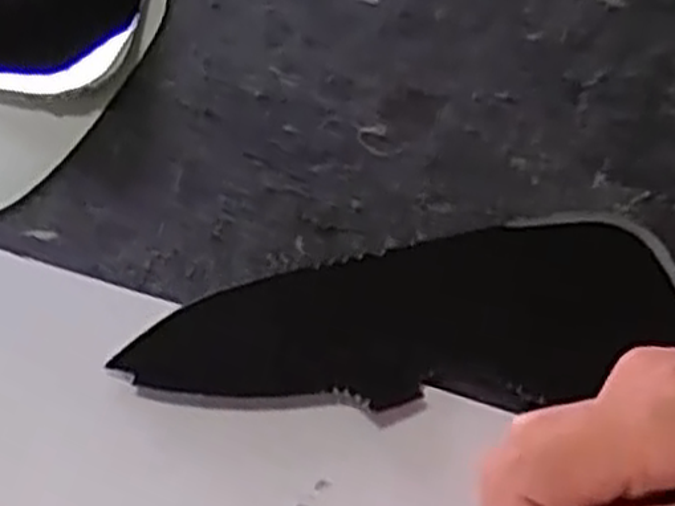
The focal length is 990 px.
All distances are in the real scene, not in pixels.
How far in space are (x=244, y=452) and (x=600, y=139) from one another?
0.696ft

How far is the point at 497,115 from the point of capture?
0.416m

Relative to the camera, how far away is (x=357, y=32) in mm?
450

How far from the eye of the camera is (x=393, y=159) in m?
0.389

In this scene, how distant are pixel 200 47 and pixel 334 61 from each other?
59 mm

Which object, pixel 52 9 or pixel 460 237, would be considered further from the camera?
pixel 52 9

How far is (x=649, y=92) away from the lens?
1.442 ft

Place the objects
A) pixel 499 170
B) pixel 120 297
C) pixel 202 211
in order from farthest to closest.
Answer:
pixel 499 170
pixel 202 211
pixel 120 297

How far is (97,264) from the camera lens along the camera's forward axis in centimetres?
33.1

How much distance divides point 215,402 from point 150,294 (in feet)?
0.167

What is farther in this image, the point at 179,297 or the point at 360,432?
the point at 179,297

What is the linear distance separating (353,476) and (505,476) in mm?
67

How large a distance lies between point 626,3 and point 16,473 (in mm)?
368

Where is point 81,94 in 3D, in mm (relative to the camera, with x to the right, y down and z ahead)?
(-100, -62, 381)

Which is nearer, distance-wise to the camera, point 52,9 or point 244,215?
point 244,215

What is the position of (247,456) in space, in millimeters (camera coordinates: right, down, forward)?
(-26, 58, 282)

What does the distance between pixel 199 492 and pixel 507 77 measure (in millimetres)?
244

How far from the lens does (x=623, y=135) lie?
417 millimetres

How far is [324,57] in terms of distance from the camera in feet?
1.420

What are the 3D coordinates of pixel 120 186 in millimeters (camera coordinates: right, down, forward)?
(-80, -25, 361)

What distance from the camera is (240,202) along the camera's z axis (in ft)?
1.184

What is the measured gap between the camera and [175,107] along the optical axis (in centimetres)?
39.7

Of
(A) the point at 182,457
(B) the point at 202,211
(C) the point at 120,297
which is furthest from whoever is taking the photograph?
(B) the point at 202,211
